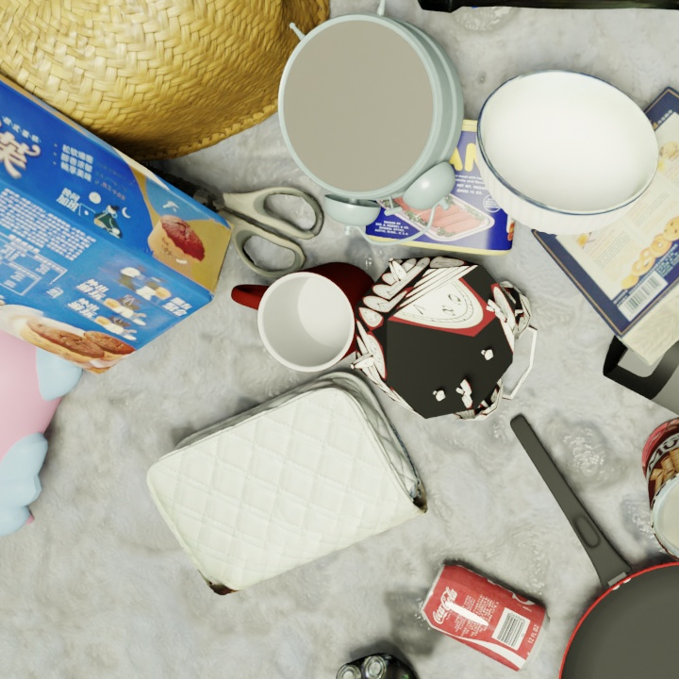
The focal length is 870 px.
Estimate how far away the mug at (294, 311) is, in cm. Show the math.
Edge pixels: (232, 290), (369, 290)
Actual size: about 10.4 cm
Size in the image = 369 - 232 = 137 px
Distance from the camera = focal length * actual size / size in the image = 870 * 10.4 / 137 = 66.0 cm
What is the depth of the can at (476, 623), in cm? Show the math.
Edge pixels: (429, 590), (534, 644)
Actual size: about 9.6 cm
Size in the image = sqrt((534 - 429)^2 + (644 - 590)^2) = 118 px
Distance from the camera = focal length * actual size / size in the image = 870 * 9.6 / 118 = 70.8 cm
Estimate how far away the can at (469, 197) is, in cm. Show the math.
Edge pixels: (361, 229), (514, 229)
Actual size: about 11.3 cm
Size in the image = 514 - 361 = 153 px
Distance from the camera = focal length * actual size / size in the image = 870 * 11.3 / 153 = 64.3 cm
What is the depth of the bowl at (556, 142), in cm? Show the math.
Edge pixels: (477, 152), (659, 152)
Actual size: about 12.0 cm
Size in the image = 659 - 477 = 182 px
Distance from the camera = focal length * actual size / size in the image = 870 * 12.0 / 182 = 57.4 cm
